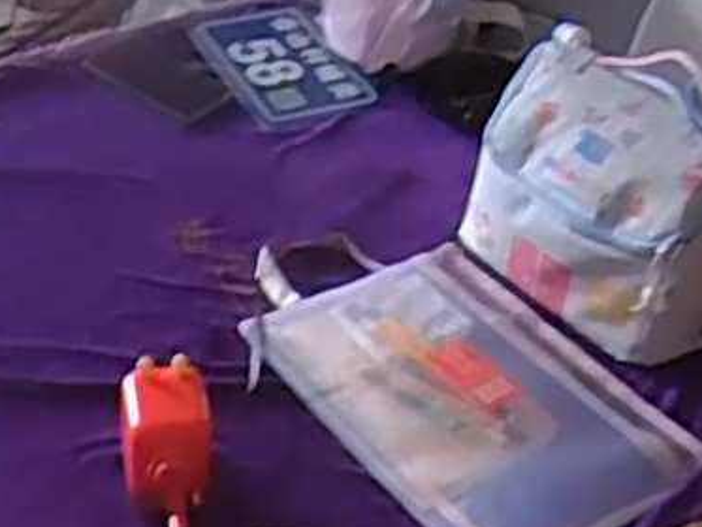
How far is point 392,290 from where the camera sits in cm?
110.7

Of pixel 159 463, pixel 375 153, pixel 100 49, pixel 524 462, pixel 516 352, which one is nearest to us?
pixel 159 463

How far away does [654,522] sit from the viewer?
91.7 cm

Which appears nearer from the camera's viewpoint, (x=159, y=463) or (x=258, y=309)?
(x=159, y=463)

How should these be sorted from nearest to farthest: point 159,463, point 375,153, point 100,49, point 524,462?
point 159,463, point 524,462, point 375,153, point 100,49

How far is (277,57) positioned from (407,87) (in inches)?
6.42

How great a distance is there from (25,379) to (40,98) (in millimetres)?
448

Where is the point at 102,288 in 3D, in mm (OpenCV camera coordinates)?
(-220, 23, 1083)

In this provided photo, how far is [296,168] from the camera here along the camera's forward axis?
4.085 ft

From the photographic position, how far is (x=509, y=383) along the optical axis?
1.01m

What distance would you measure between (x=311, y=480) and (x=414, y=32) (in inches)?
21.80

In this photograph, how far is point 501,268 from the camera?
113.6cm

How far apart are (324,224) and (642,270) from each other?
0.31 metres

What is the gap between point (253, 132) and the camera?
4.306ft

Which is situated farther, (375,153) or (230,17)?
(230,17)

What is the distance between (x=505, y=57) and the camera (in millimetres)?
1391

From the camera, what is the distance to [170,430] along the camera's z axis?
2.789 ft

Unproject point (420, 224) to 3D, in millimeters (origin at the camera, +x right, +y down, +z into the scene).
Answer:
(63, -36, 1145)

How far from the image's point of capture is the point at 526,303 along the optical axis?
1097 mm

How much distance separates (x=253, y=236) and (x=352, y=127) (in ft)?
0.69

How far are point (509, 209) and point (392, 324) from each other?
147mm

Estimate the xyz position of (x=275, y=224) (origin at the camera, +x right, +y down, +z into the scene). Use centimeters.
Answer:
(-7.2, -3.7, 117.2)

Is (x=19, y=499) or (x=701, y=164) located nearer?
(x=19, y=499)
